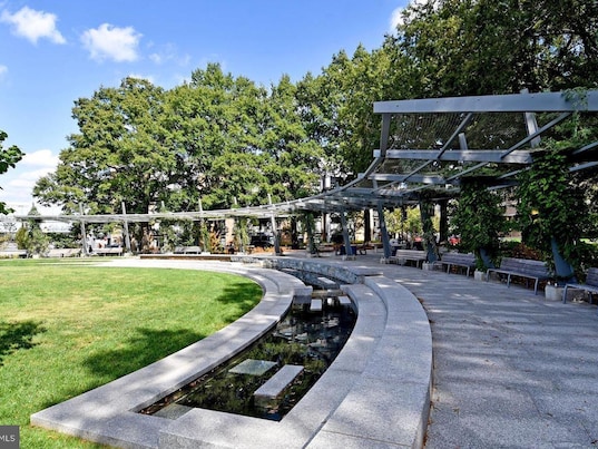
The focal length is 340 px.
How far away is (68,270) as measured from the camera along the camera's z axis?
16509mm

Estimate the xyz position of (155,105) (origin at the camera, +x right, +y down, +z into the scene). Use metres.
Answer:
(-14.30, -11.89, 34.14)

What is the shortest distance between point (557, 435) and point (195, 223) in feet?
93.8

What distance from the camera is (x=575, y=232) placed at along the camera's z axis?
684 centimetres

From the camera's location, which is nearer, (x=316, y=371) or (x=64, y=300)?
(x=316, y=371)

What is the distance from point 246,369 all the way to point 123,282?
9.34 meters

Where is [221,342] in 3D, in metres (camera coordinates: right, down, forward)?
(-1.19, 1.80, 5.22)

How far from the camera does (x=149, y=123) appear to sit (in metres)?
31.0

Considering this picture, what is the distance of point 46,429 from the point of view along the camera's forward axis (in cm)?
301

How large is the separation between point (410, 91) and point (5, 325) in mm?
13940

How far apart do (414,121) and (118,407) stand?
21.8 ft

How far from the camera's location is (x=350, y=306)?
8385mm

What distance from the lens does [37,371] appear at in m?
4.31

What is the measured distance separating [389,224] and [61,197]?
31452 mm

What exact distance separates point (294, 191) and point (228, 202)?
19.9ft

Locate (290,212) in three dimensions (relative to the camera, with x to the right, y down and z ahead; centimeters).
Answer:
(-56, -79, 2171)

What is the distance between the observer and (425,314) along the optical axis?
5512 mm

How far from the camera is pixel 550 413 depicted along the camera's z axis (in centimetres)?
276

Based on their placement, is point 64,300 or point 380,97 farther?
point 380,97

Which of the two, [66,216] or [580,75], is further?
[66,216]

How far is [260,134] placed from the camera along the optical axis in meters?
32.9

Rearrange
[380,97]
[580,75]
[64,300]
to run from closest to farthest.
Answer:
[64,300] < [580,75] < [380,97]

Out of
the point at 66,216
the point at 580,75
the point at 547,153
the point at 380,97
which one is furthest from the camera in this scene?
the point at 66,216
